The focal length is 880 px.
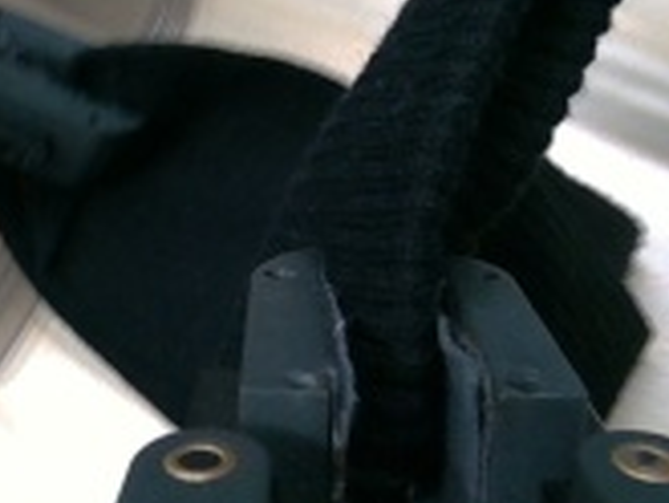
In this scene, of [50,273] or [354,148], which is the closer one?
[354,148]

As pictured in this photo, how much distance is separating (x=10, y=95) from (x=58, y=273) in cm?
5.2

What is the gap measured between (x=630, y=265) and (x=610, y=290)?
0.01m

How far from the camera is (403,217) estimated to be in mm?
94

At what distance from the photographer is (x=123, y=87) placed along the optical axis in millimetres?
200

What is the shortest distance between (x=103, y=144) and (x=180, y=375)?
0.184 feet

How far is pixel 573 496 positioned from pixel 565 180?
12.9 cm

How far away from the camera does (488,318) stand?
88mm

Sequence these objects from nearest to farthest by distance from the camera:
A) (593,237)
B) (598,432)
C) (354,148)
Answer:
(598,432)
(354,148)
(593,237)

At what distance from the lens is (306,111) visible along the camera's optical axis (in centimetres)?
21.0

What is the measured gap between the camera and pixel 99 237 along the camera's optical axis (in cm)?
21.6

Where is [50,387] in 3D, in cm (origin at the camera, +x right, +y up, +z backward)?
(-7.3, -3.5, -22.2)

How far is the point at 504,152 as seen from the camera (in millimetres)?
119

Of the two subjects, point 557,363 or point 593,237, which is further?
point 593,237

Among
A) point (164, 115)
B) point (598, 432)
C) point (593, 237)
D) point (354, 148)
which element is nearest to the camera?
point (598, 432)

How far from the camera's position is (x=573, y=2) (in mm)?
115

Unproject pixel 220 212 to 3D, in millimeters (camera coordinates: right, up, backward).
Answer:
(-27, 9, -209)

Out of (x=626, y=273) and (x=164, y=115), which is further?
(x=164, y=115)

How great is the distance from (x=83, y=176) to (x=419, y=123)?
4.83 inches

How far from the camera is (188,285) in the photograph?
8.18 inches

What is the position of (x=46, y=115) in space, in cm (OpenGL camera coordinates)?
(-6.2, 2.9, -18.7)

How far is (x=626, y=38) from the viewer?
20.6cm

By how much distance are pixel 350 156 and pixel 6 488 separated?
0.16m
